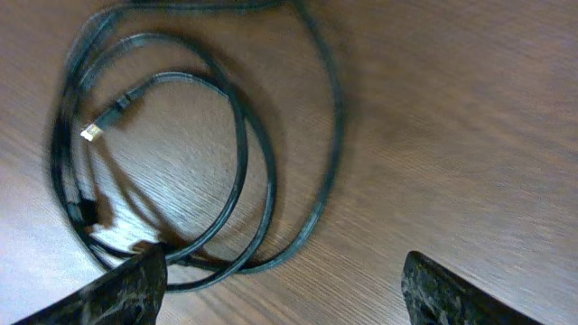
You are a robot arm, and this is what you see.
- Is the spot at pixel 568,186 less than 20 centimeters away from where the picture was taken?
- yes
